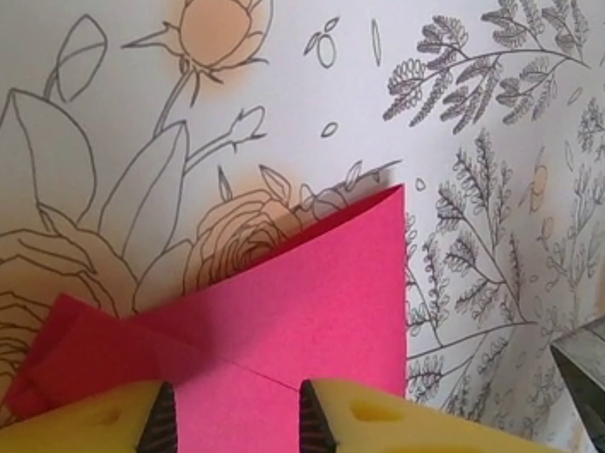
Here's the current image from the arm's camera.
In which lateral direction, left or right, does the pink paper seen at column 296, row 317 sit relative to the gripper?
right
How far does the arm still need to advance before the fingertips are even with the pink paper seen at column 296, row 317?
21 millimetres
